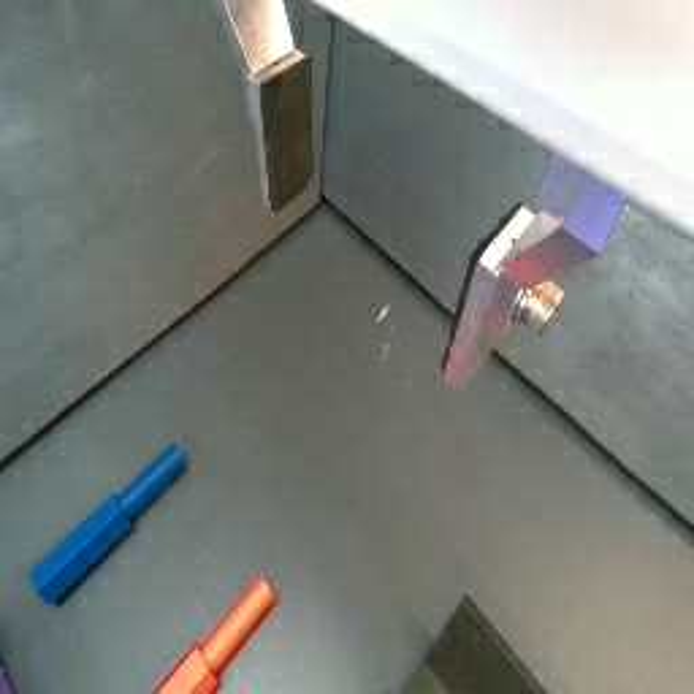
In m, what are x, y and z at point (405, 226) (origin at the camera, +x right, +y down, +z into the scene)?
(0.061, -0.086, 0.392)

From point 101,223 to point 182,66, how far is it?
4.69 inches

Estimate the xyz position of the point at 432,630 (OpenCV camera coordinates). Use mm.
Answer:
(58, 130, 261)

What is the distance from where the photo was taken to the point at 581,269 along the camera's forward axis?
318 mm

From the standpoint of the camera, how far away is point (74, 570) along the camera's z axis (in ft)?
0.858

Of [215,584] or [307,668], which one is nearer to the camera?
[307,668]

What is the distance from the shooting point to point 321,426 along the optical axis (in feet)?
1.064

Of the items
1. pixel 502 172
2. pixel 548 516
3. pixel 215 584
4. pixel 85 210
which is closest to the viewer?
pixel 215 584

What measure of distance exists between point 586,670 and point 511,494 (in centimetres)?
8.7

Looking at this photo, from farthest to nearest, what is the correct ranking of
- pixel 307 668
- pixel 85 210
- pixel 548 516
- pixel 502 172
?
pixel 502 172 > pixel 85 210 > pixel 548 516 > pixel 307 668

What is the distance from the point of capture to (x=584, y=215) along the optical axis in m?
0.092

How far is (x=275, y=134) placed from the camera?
0.389 ft

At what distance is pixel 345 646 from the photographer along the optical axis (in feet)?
0.841

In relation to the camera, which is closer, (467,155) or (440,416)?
(440,416)

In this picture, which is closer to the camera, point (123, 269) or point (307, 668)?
point (307, 668)

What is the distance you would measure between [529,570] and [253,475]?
0.636ft

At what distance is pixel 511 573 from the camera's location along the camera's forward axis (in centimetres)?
27.6

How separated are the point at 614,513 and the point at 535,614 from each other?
0.084 m

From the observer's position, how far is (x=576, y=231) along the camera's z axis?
9.4cm

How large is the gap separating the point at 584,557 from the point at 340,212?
1.007 ft

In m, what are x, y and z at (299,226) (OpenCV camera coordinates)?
(-0.039, -0.093, 0.427)

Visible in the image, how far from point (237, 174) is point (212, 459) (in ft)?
0.634

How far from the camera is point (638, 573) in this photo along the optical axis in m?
0.277
